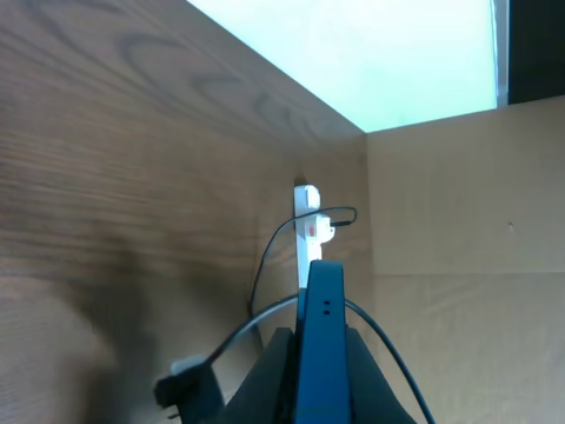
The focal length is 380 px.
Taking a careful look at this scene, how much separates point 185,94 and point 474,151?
746mm

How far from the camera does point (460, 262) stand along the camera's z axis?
3.044ft

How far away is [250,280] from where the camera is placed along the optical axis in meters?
0.576

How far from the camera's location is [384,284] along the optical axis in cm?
103.1

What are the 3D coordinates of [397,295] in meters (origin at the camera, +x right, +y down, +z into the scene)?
(0.312, 0.226, 1.011)

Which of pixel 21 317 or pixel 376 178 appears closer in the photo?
pixel 21 317

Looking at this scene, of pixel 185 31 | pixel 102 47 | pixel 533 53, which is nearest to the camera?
pixel 102 47

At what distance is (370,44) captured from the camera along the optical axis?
0.615m

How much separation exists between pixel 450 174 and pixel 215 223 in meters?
0.688

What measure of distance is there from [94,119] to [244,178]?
23.7cm

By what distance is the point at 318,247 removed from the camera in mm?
723

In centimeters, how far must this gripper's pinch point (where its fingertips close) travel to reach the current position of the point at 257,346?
51.1

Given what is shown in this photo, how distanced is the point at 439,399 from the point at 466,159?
2.018 feet

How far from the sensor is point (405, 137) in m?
1.027

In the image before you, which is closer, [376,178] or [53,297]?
[53,297]

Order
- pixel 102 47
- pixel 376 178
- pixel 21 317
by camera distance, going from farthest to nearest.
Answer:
pixel 376 178, pixel 102 47, pixel 21 317

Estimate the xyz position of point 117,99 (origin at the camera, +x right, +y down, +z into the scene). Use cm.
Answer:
(-16.7, -11.4, 40.6)

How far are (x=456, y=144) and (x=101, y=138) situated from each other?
84.6 centimetres

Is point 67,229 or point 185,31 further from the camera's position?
point 185,31

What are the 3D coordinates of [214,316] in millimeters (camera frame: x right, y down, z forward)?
(-86, 135, 504)

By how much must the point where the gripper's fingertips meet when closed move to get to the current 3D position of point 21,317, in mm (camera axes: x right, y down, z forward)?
(-211, 49, 223)

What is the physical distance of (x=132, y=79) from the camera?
1.389 ft

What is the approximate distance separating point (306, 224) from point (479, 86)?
48.7cm

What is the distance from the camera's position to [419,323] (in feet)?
3.190

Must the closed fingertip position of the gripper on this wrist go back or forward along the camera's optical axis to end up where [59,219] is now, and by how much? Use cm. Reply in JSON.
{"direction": "forward", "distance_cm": 25.3}

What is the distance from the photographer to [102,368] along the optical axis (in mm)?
369

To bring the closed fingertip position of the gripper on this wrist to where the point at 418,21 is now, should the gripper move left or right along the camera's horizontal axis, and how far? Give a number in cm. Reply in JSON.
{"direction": "right", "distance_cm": 19.4}
